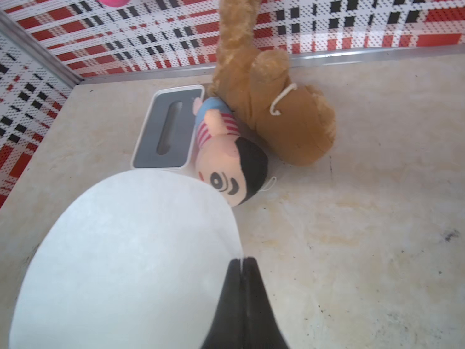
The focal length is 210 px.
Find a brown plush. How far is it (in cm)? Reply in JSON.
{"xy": [250, 76], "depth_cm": 30.2}
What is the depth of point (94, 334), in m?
0.098
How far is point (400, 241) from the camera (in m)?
0.291
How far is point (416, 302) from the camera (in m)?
0.261
